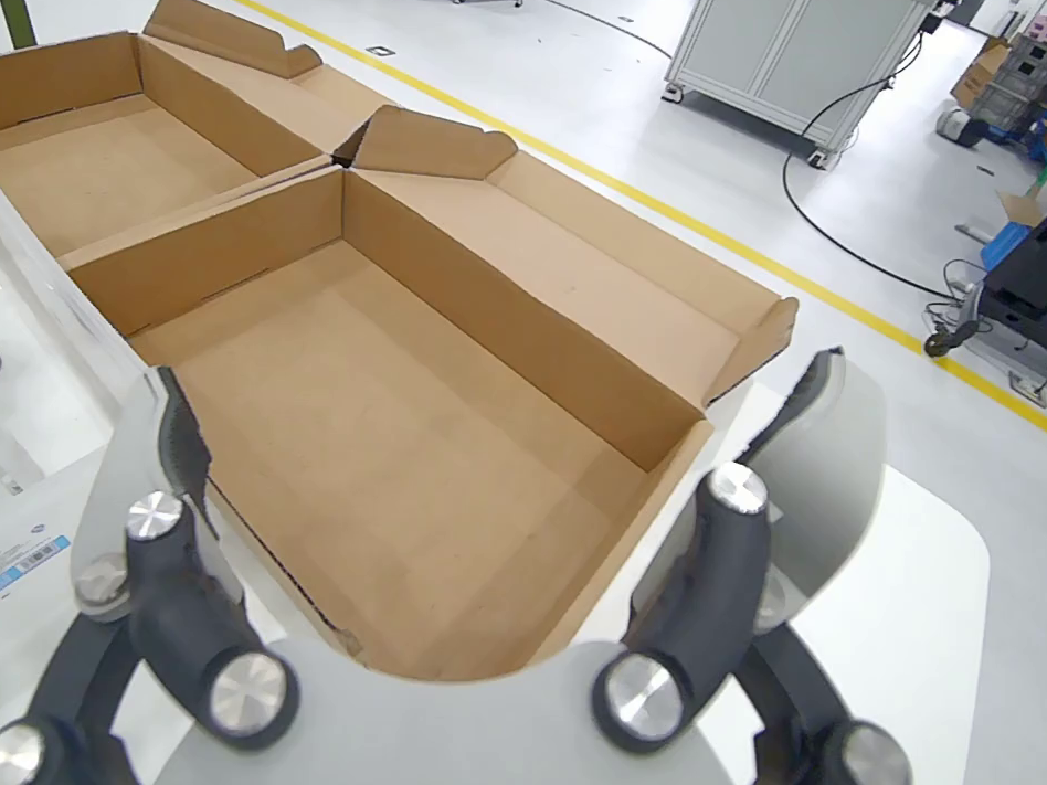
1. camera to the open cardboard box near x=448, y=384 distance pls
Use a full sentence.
The open cardboard box near x=448, y=384 is at a depth of 37.5 centimetres.
